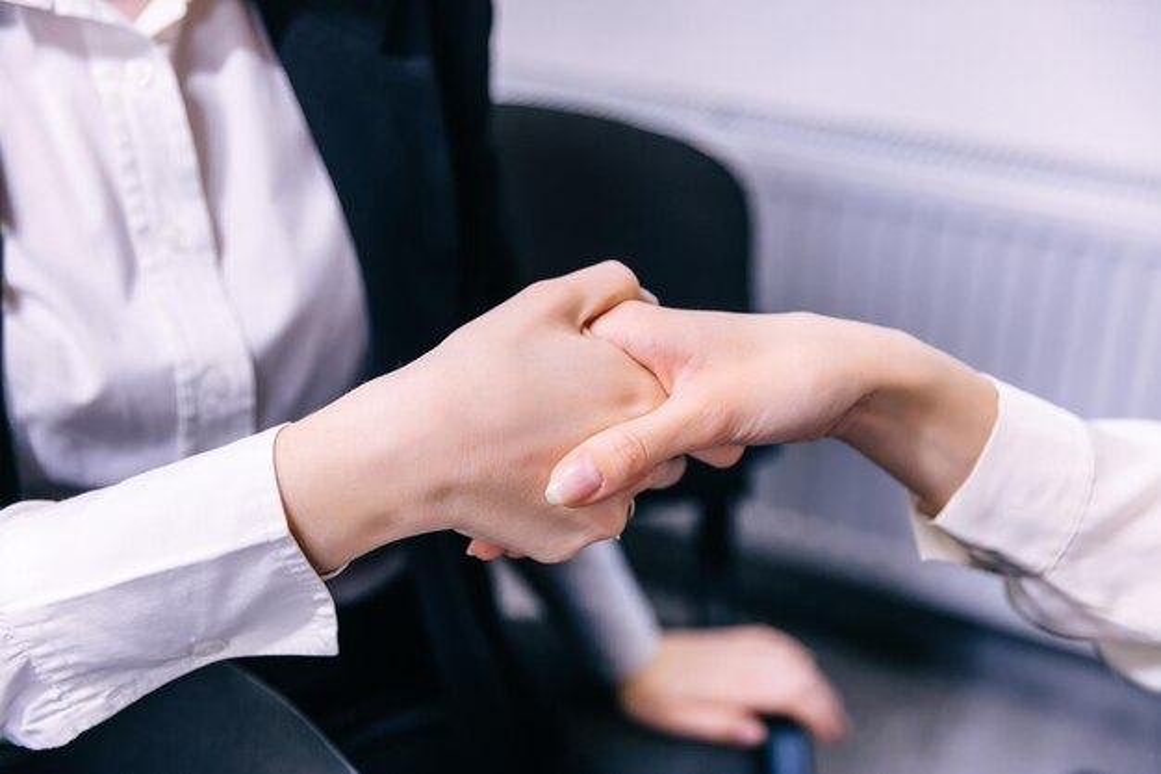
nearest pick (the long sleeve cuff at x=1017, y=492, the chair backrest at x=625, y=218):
The long sleeve cuff
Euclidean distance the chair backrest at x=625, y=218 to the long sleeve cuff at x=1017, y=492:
0.5 m
